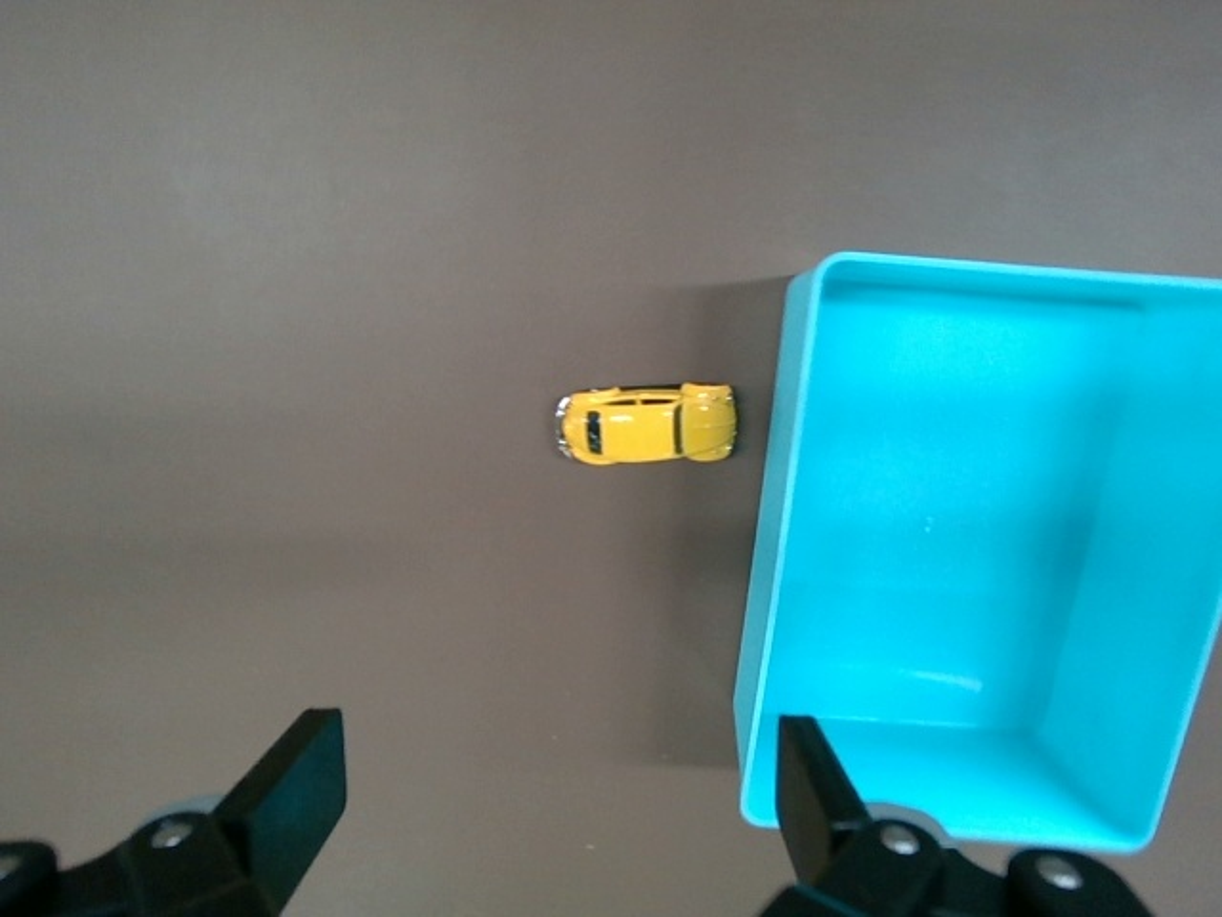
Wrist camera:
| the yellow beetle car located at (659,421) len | 4.4 in |
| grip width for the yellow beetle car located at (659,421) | 1.7 in |
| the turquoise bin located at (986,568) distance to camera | 19.4 in |
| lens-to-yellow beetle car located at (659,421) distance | 17.4 in |
